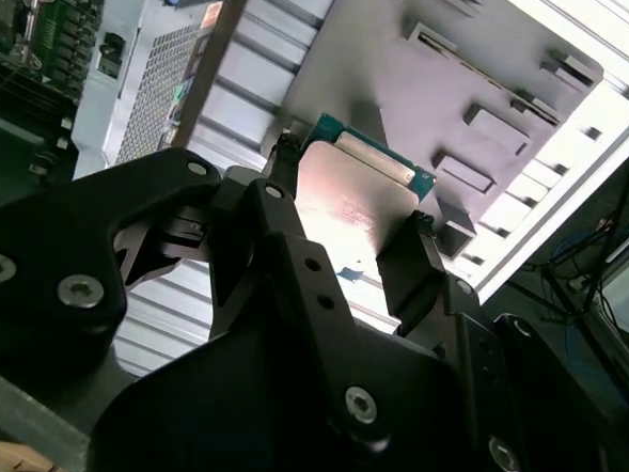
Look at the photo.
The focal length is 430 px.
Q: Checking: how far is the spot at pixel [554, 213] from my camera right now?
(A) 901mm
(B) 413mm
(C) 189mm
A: B
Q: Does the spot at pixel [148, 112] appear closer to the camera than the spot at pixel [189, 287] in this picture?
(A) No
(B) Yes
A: B
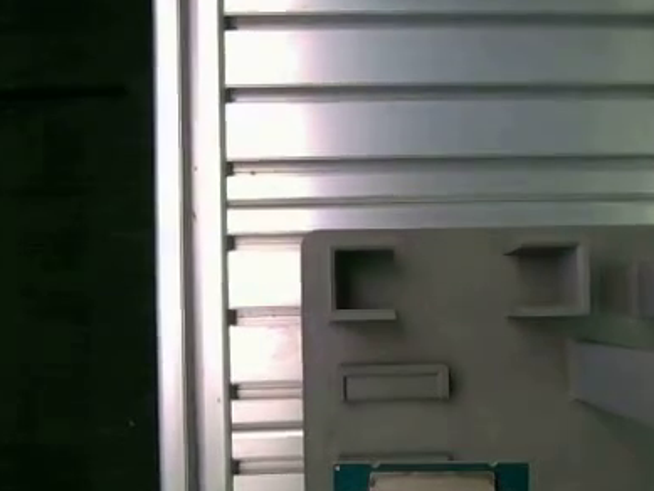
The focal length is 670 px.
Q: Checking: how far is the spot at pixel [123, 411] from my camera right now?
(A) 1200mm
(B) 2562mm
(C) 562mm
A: A
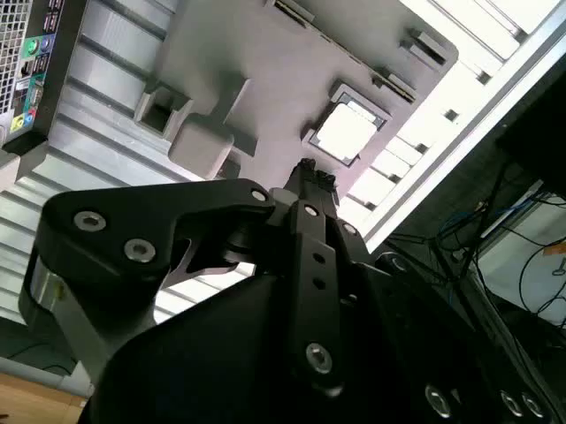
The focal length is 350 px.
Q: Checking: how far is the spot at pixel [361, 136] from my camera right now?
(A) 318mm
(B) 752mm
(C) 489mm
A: A
